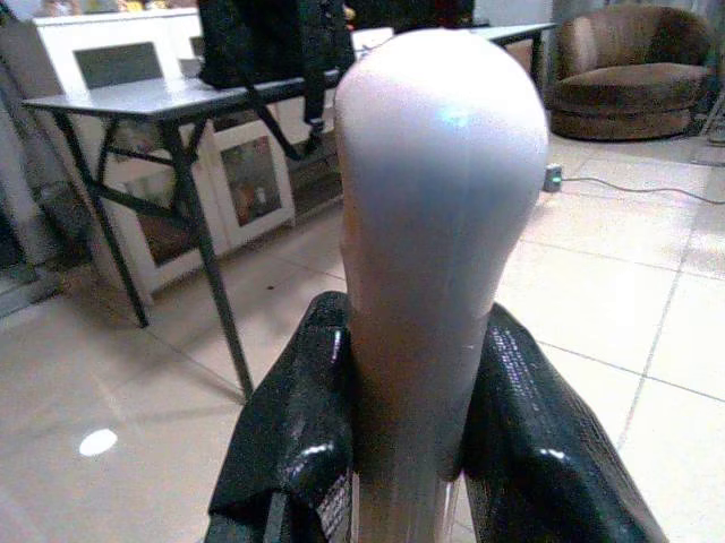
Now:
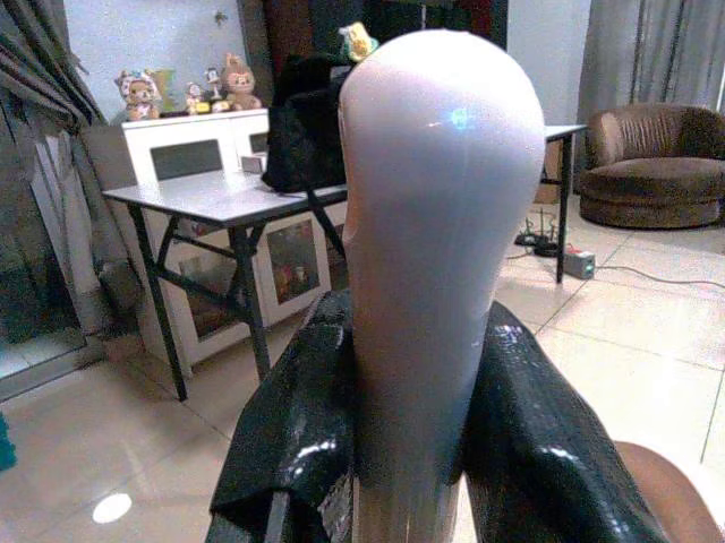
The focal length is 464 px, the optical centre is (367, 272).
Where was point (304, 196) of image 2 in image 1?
[244, 90]
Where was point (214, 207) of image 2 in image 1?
[145, 105]
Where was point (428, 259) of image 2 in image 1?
moved
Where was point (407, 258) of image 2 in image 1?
moved
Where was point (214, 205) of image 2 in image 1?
[145, 103]
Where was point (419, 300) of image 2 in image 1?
moved
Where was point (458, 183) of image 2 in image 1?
moved
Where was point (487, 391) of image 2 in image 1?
on the gripper
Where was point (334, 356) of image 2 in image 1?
on the gripper
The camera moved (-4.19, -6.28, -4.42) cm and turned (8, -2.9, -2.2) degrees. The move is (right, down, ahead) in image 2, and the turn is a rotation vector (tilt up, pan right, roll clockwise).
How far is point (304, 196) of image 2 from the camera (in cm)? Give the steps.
In image 1: (244, 90)
Lens distortion: small
Without the rotation = (244, 90) rotated by (-8, 2.9, 2.2) degrees = (279, 159)
Shift in y = 159 − 196 = -37 px
Pixels from centre = 159 − 272 = -113 px
Depth = (focal length × move down − pixels from centre × move ahead) / shift = (464 × (-6.28) − (-113) × (-4.42)) / (-37) = (-2913.92 − 499.46) / (-37) = -3413.38 / (-37) = 92.3 cm
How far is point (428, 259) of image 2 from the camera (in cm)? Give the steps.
In image 1: it moved, so can't triangulate
Depth ≈ 5.8 cm
